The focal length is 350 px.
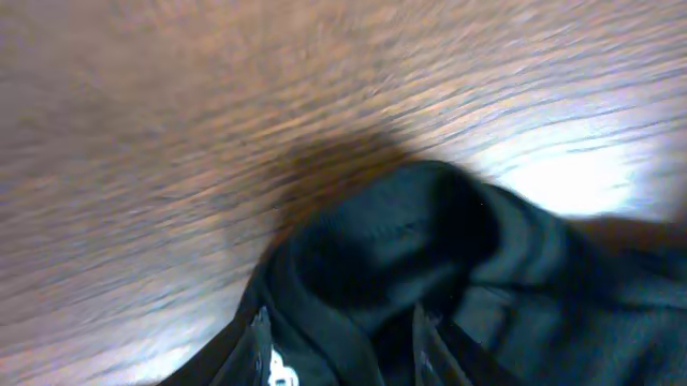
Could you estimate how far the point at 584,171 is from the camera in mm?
107

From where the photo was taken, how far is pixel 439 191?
0.100m

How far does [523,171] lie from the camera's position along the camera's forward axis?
0.104m

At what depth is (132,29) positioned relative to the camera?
0.083 metres

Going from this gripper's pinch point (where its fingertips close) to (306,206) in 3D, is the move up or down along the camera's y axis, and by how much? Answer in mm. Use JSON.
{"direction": "up", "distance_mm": 30}

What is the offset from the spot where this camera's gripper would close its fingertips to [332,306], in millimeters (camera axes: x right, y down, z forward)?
(-3, -1, 6)

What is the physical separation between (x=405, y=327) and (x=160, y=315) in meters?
0.073

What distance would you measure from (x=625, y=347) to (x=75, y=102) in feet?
0.539

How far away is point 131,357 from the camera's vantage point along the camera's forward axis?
4.16 inches

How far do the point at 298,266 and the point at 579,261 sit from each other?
85 mm

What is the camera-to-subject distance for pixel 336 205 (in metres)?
0.097

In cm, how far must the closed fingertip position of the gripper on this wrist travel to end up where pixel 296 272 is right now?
1.7

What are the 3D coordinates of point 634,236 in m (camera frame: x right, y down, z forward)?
(0.097, 0.014, 0.115)

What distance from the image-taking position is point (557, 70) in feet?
0.320

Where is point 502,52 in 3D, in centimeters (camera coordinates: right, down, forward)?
(4.3, -3.9, 9.5)

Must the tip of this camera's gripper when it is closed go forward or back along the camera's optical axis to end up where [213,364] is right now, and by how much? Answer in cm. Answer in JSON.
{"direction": "back", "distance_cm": 3.4}

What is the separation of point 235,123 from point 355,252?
0.049 metres

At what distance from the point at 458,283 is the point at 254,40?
0.088 metres

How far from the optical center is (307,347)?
10.3 centimetres

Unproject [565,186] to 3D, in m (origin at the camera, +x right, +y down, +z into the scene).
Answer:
(0.068, -0.002, 0.107)

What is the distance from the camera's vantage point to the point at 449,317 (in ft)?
0.339
